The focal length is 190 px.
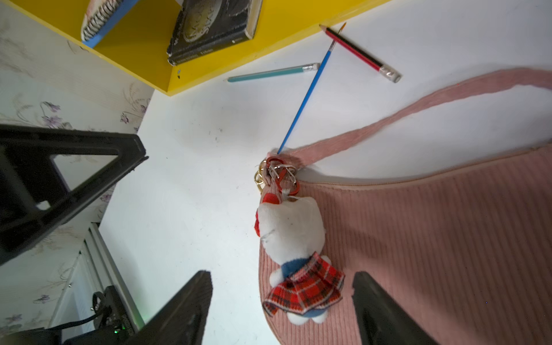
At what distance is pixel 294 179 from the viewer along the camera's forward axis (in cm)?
19.0

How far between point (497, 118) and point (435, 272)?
11.3cm

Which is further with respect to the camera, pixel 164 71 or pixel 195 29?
pixel 164 71

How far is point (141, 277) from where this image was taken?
1.082 ft

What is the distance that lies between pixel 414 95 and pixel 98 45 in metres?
0.449

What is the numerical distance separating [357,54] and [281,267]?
206 millimetres

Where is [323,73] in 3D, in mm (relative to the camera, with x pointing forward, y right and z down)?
(225, 53, -106)

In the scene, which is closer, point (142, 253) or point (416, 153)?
point (416, 153)

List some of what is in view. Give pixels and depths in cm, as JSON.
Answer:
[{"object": "black book", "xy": [211, 26], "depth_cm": 32.8}, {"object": "strap", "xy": [387, 120], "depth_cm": 17.7}, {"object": "decoration", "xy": [290, 230], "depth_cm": 14.4}]

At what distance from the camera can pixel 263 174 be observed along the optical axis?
0.649ft

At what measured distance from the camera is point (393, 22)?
0.640ft

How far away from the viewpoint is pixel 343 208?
168mm

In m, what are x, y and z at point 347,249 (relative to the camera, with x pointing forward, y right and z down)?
(0.157, 0.056, 0.059)

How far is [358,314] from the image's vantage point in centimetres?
9.6

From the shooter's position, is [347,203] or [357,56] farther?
[357,56]

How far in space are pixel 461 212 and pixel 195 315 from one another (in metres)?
0.168

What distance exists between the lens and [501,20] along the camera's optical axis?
0.151 m

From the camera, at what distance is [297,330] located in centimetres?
15.1
